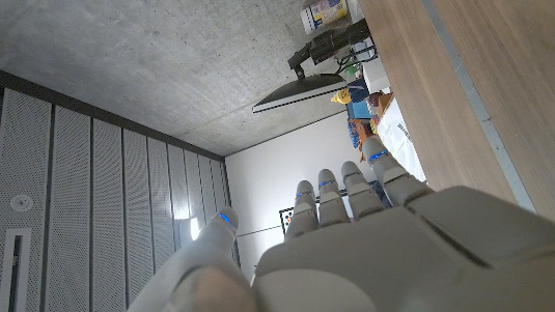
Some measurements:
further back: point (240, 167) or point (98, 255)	point (240, 167)
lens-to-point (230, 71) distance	1.47 m
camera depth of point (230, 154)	2.75 m
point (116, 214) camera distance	1.38 m
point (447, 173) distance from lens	0.34 m
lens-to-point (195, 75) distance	1.43 m
